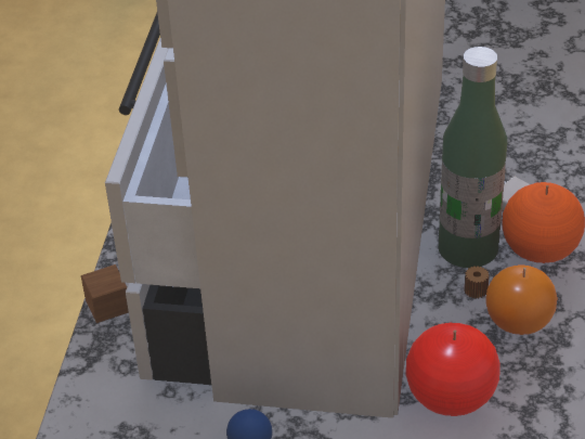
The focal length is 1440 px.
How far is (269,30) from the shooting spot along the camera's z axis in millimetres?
1011

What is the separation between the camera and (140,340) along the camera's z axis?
126.7 cm

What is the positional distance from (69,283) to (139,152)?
116.3cm

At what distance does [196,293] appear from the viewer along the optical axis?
1380mm

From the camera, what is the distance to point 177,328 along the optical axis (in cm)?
125.2

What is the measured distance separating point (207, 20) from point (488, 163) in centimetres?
39.9

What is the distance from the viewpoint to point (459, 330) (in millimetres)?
1242

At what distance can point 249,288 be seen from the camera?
118.6 cm

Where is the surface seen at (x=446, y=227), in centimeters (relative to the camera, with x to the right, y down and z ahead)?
(14.9, 0.7, 138.7)

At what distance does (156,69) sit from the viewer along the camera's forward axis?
1.256 m

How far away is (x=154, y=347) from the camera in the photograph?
127.3cm

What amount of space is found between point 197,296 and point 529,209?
1.074ft

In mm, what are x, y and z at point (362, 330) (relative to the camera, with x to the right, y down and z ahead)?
(58, 92, 1199)

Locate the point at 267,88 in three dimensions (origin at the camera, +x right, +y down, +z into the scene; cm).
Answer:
(-1.8, -9.5, 104.5)

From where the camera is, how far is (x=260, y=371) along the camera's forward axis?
125.3 centimetres
